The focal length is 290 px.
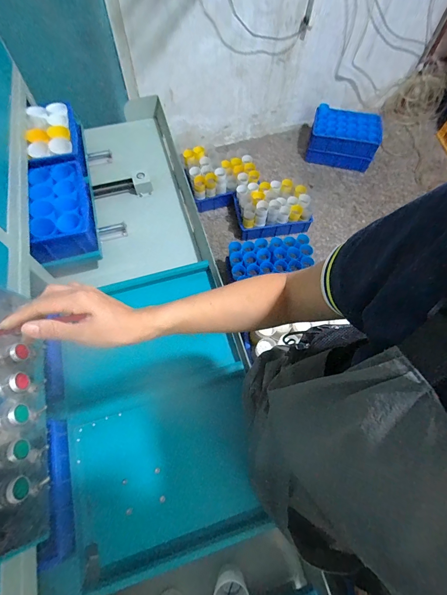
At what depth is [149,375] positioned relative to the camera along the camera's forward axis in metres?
0.68

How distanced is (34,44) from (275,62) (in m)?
1.08

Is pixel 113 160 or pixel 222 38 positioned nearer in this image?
pixel 113 160

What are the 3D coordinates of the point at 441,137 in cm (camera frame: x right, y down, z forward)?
(132.7, -97.1, 175.3)

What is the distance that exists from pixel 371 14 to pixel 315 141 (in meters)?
0.56

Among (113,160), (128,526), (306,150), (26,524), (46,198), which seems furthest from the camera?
(306,150)

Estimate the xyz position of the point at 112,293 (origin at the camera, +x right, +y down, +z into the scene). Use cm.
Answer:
(-29.0, -1.0, 75.4)

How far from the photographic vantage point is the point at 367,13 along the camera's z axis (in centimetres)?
134.1

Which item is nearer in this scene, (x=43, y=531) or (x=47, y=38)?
(x=43, y=531)

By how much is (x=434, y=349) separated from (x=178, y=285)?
0.66 meters

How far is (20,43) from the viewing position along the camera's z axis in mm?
1091

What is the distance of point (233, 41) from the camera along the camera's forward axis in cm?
130.1

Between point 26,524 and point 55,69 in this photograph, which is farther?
point 55,69

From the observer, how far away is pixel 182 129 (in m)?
1.65

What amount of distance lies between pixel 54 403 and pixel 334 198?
5.462ft

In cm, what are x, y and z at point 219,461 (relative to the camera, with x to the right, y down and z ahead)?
(-0.9, 35.4, 62.3)

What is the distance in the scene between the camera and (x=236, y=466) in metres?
0.62

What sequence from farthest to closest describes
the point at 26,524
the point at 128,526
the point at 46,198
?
the point at 46,198 → the point at 128,526 → the point at 26,524

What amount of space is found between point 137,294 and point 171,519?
0.51 m

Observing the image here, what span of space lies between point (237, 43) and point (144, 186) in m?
0.92

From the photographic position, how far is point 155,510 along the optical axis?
0.57 m

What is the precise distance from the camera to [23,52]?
111.6cm

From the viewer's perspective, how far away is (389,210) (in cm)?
165.0
